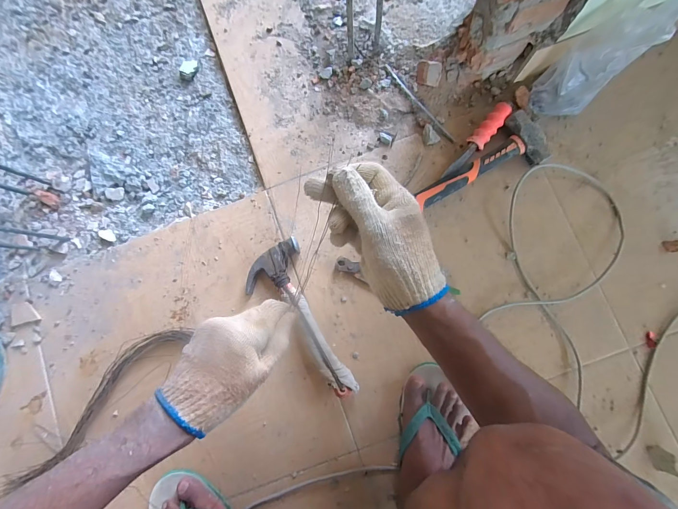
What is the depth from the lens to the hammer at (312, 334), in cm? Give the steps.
Edges: (277, 243), (342, 396)
Real size across the view ~ 29.7 cm
Apparent size = sqrt((342 - 277)**2 + (396 - 243)**2) = 166 px
Focal length ~ 310 px
Distance from the camera = focal length * real size / apparent size = 310 * 29.7 / 166 = 55.5 cm
